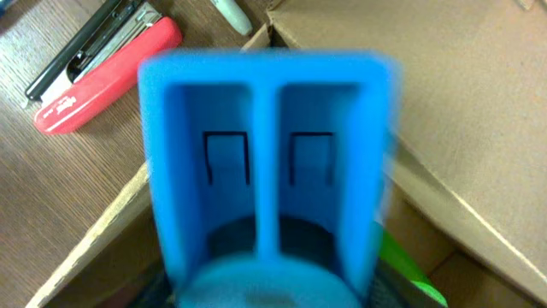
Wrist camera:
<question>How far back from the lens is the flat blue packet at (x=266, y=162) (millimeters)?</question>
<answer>59</answer>
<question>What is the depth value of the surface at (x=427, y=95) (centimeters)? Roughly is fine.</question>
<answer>19</answer>
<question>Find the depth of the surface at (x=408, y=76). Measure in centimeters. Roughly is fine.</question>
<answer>19</answer>
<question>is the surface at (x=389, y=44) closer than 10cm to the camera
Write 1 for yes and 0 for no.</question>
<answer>0</answer>
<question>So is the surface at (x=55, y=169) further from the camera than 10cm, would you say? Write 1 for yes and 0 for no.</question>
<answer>1</answer>
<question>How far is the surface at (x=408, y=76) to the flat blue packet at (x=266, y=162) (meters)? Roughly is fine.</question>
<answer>0.17</answer>
